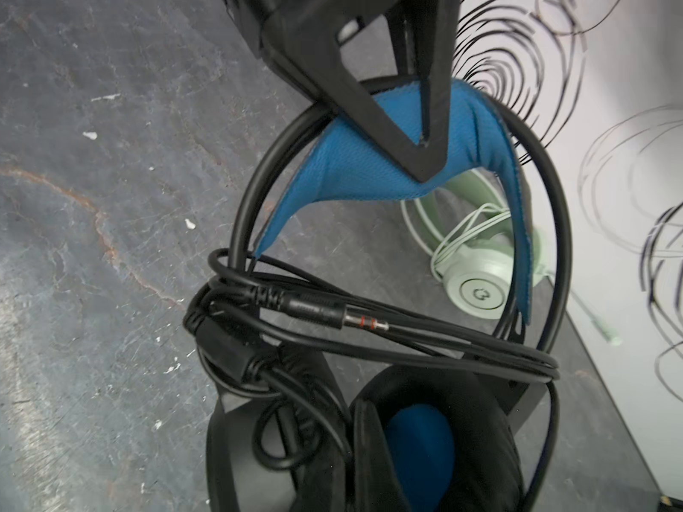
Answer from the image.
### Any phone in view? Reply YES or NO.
NO

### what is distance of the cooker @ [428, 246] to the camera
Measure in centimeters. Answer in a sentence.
I'd need a view that shows the cooker, and this one doesn't.

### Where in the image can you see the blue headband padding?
[346, 177]

